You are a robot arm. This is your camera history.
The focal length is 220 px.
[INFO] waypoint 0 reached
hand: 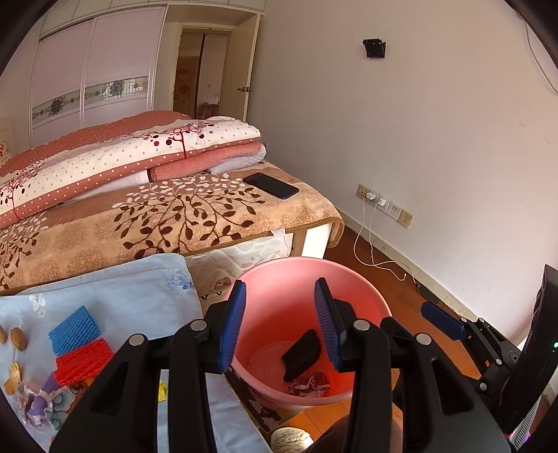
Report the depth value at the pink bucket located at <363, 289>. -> ~29.3 centimeters
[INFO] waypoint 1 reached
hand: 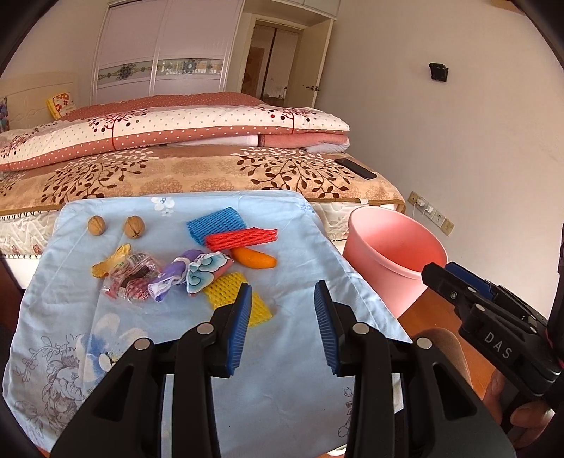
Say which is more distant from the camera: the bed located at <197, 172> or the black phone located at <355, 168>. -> the black phone
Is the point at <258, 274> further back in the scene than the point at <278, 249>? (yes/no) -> no
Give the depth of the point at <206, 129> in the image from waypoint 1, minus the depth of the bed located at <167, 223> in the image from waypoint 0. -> 19.3 centimeters
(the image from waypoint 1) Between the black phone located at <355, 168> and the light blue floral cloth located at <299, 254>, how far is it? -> ~49.1 centimeters
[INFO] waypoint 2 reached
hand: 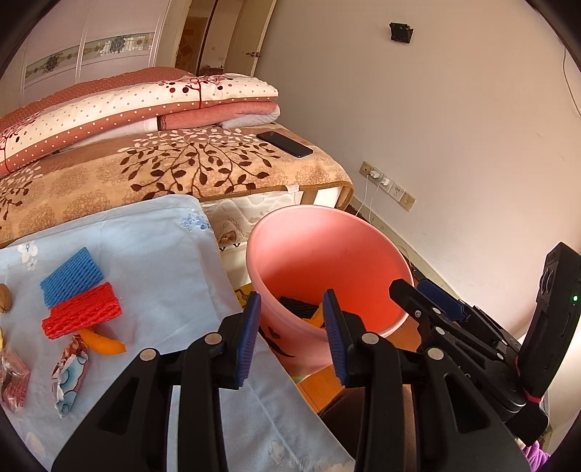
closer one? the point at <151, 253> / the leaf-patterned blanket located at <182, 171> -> the point at <151, 253>
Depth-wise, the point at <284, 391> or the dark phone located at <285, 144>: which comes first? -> the point at <284, 391>
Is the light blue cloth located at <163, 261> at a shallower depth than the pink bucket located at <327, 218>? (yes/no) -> yes
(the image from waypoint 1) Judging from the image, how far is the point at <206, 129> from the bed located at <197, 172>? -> ~20.1 centimeters
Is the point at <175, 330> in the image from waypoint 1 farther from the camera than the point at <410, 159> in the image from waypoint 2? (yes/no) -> no
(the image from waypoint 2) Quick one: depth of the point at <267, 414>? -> ~13.9 centimeters
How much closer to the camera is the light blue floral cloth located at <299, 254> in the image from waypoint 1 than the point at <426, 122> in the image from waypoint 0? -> 50.1 centimeters
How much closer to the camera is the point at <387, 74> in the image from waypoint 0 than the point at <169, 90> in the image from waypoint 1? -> 93.9 centimeters
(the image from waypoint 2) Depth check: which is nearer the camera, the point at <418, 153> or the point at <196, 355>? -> the point at <196, 355>
